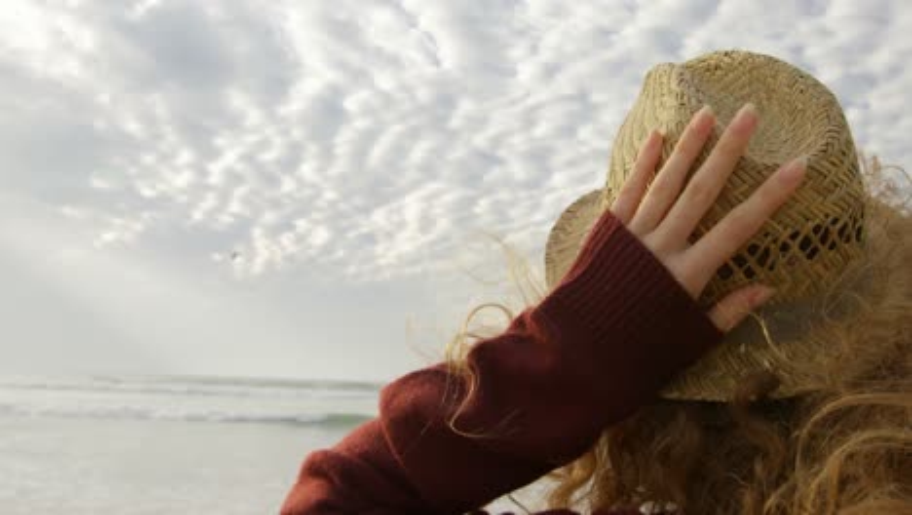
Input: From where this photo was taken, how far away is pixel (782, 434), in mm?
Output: 860
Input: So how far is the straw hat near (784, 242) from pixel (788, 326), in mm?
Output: 55
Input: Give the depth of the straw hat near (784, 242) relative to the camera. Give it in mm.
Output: 846
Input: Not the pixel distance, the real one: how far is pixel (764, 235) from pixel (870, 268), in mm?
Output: 88
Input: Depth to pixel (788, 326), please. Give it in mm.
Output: 848
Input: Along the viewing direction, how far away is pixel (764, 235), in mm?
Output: 842
